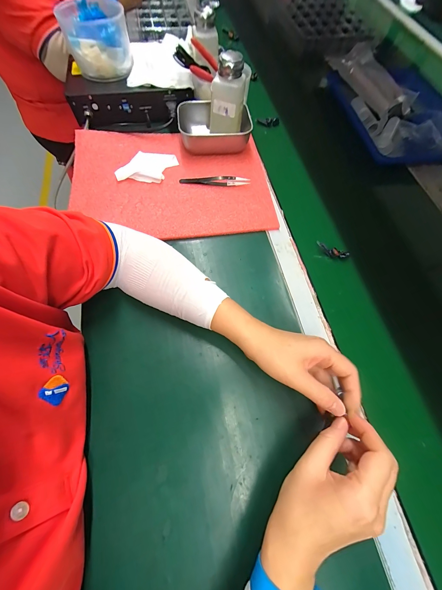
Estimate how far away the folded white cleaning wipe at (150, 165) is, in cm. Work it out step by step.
Edges: (114, 174), (178, 163)
Actual size ≈ 11.8 cm
Apparent size = √((178 − 114)² + (174 − 163)²) = 65 px
Focal length ≈ 230 px
Distance from the camera = focal length × actual size / apparent size = 230 × 11.8 / 65 = 41.8 cm
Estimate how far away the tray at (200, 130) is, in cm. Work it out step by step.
Edges: (178, 127), (252, 127)
Actual size ≈ 14.2 cm
Apparent size = 252 − 178 = 74 px
Distance from the camera = focal length × actual size / apparent size = 230 × 14.2 / 74 = 44.1 cm
